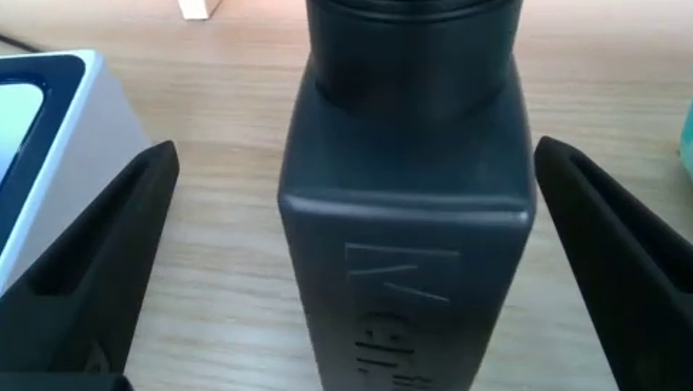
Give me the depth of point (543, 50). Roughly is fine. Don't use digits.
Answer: twenty-five centimetres
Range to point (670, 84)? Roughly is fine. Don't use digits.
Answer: twenty-two centimetres
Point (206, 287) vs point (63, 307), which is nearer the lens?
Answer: point (63, 307)
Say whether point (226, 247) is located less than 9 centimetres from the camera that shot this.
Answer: no
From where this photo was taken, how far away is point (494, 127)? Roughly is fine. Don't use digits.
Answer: seven centimetres
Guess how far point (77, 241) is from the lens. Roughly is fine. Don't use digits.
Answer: eight centimetres
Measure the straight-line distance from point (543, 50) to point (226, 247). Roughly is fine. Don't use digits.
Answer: nineteen centimetres
